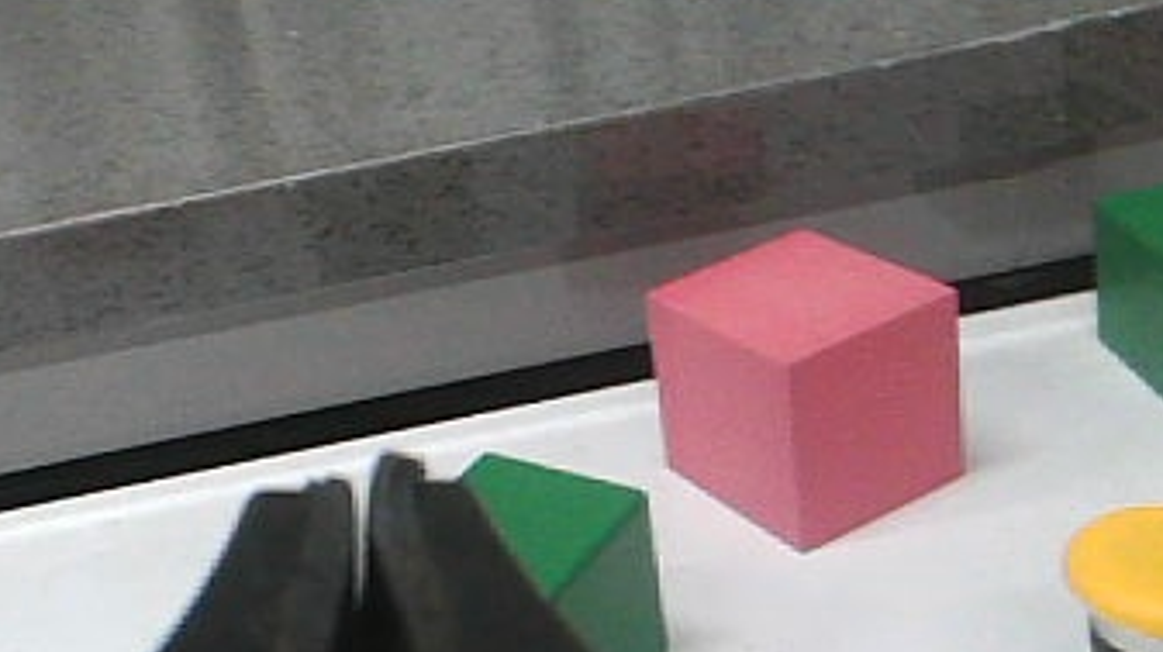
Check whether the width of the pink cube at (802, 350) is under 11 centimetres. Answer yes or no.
Yes

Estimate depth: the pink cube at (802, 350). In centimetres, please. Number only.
45.0

